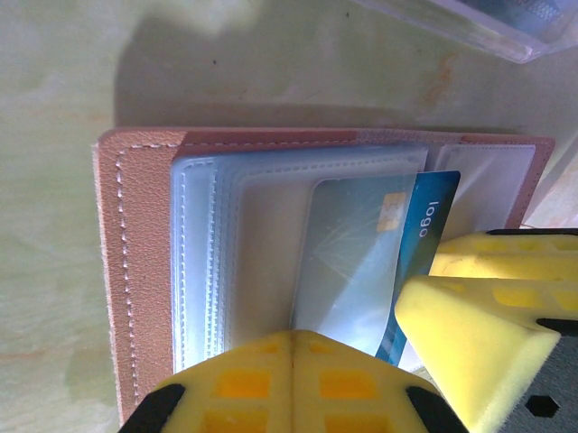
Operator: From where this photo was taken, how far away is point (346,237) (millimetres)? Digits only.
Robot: 89
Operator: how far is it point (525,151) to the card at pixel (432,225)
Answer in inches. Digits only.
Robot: 2.3
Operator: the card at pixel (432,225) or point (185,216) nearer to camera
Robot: point (185,216)
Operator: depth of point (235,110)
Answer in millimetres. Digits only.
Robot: 74
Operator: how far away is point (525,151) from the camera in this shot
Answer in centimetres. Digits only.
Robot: 13.1
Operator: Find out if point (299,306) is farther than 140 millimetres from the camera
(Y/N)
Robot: N.
